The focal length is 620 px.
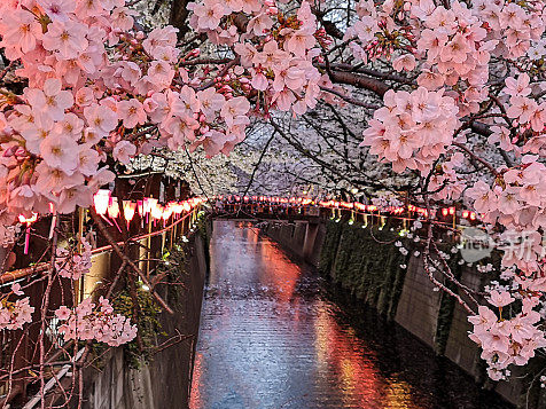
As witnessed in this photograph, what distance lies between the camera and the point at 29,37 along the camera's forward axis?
5.79ft

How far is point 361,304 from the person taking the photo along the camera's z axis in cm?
3004

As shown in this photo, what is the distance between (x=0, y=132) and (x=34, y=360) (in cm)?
360

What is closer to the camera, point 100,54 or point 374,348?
point 100,54

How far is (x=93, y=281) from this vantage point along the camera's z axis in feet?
24.9

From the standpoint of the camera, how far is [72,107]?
1.79m

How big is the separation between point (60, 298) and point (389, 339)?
19121mm

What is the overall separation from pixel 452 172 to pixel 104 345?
4316mm

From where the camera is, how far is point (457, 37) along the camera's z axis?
259 cm

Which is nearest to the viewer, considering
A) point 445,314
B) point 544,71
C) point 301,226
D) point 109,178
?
point 109,178

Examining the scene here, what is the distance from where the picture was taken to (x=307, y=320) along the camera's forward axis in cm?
2564

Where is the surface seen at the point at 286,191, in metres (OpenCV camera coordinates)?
(1.14, -1.07, 54.77)

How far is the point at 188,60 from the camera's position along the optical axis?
252 cm

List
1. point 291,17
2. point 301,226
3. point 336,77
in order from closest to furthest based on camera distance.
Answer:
point 291,17, point 336,77, point 301,226

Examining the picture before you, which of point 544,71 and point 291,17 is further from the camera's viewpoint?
point 544,71

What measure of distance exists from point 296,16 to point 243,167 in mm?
18333

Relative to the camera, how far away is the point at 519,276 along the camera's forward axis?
291 cm

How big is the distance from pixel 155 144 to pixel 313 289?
107 ft

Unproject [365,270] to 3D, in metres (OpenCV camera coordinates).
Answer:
(4.54, 3.30, 30.49)

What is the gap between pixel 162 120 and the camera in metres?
2.03

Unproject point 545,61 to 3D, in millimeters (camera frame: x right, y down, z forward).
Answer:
(1608, -842, 3771)

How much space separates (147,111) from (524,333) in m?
1.72

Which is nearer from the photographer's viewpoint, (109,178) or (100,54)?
(109,178)
